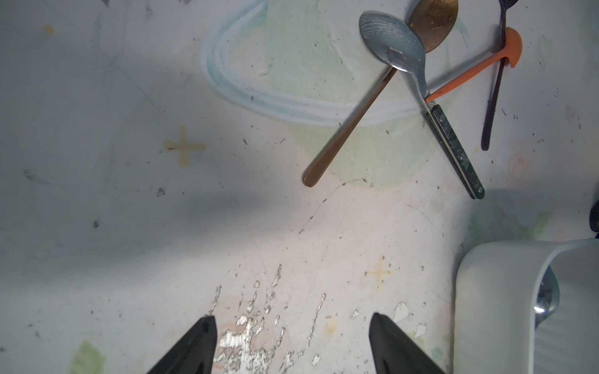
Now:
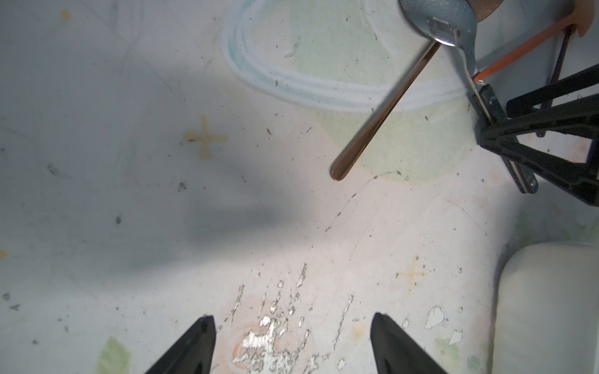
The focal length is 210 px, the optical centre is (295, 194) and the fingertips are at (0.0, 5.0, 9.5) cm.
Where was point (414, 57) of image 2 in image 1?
[375, 79]
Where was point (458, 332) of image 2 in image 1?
[422, 325]
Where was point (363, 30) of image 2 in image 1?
[330, 55]
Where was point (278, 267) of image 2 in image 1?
[254, 268]
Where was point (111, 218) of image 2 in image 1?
[88, 222]
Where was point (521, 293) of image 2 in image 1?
[475, 287]
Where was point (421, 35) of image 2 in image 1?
[380, 61]
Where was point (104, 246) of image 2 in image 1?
[80, 250]
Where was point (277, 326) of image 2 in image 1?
[254, 325]
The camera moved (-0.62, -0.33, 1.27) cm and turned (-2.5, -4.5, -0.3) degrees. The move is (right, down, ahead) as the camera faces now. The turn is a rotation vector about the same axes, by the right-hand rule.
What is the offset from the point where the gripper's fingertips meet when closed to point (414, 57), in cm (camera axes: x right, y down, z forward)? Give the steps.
Match in image 1: (375, 79)
Lens distortion: small
With the camera's turn undone = (375, 79) rotated by (2.5, 4.5, 0.3) degrees = (398, 63)
Shift in x = 398 - 414 = -16 px
Pixels from centre = 398 - 295 = 103 px
Depth = (focal length * move right - pixels from centre * move ahead) / shift = (210 * (-0.62) - 103 * 1.27) / (-16) = (-130.2 - 130.81) / (-16) = -261.01 / (-16) = 16.3 cm
Right of the camera: about 9.3 cm
Down from the camera: about -10.0 cm
Offset = (right, down, depth) - fingertips = (9.3, -10.0, 16.3) - (0.0, 5.0, 9.5) = (9.3, -15.0, 6.8) cm
Between the fingers? no
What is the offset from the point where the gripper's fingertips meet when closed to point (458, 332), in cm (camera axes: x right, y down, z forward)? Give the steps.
Match in image 1: (422, 325)
Lens distortion: small
With the camera's turn undone = (422, 325) rotated by (2.5, 4.5, 0.3) degrees = (441, 320)
Shift in x = 441 - 458 = -17 px
Pixels from centre = 441 - 295 = 146 px
Depth = (focal length * move right - pixels from centre * move ahead) / shift = (210 * (-0.62) - 146 * 1.27) / (-17) = (-130.2 - 185.42) / (-17) = -315.62 / (-17) = 18.6 cm
Right of the camera: about 14.6 cm
Down from the camera: about 11.6 cm
Offset = (right, down, depth) - fingertips = (14.6, 11.6, 18.6) - (0.0, 5.0, 9.5) = (14.6, 6.6, 9.1) cm
Between the fingers? no
